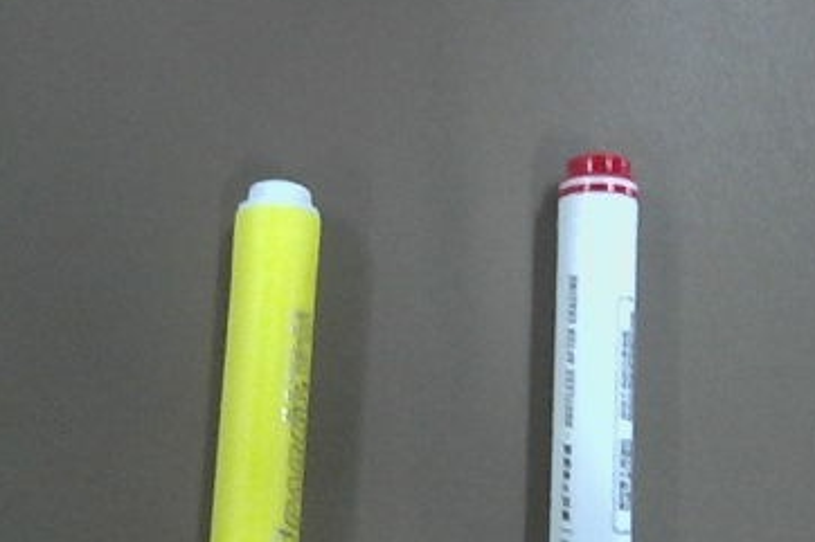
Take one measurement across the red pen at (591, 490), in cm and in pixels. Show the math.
Physical size ~ 1.4 cm
Endpoints: (551, 489), (632, 491)
Size in pixels = sqrt((632 - 551)**2 + (491 - 489)**2) = 81 px
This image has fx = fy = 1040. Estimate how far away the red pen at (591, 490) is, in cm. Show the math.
Distance from the camera = focal length * physical size / size in pixels = 1040 * 1.4 / 81 = 18.0 cm
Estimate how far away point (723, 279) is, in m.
0.206
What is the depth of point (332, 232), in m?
0.197
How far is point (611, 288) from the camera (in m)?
0.187
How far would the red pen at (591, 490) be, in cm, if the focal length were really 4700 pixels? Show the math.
Distance from the camera = focal length * physical size / size in pixels = 4700 * 1.4 / 81 = 81.2 cm
